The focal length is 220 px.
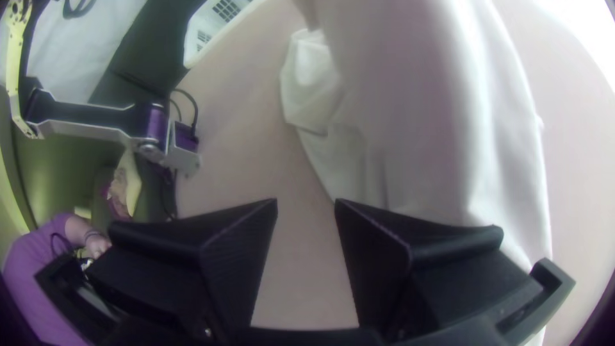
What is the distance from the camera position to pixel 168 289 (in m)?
0.032

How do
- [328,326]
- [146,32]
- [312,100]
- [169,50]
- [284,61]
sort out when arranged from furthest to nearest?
[169,50], [146,32], [284,61], [312,100], [328,326]

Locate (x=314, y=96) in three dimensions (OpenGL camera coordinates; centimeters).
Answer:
(0.9, 6.5, -27.7)

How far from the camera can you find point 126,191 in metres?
1.390

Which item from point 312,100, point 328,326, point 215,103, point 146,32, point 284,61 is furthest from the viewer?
point 146,32

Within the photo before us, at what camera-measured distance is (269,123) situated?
30.2 cm

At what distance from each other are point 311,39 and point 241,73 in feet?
0.476

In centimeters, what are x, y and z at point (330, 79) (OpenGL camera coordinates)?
(2.8, 8.7, -27.3)

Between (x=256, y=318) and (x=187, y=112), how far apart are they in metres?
0.429

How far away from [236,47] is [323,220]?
0.385 meters

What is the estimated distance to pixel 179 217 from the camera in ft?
1.173

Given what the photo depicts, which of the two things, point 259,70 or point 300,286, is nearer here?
point 300,286

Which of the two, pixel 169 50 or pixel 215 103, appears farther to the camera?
pixel 169 50

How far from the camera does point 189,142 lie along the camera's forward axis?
0.359 m

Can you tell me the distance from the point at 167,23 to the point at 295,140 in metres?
0.858

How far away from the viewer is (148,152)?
0.291 m

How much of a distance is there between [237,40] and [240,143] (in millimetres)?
255

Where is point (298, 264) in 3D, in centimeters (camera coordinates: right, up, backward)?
(-1.0, -13.3, -22.4)

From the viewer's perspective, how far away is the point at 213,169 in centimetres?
33.6

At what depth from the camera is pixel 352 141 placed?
236 mm

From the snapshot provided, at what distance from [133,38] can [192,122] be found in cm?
70.3

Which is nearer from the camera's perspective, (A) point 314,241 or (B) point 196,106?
(A) point 314,241

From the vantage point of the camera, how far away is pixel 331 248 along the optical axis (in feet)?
0.698
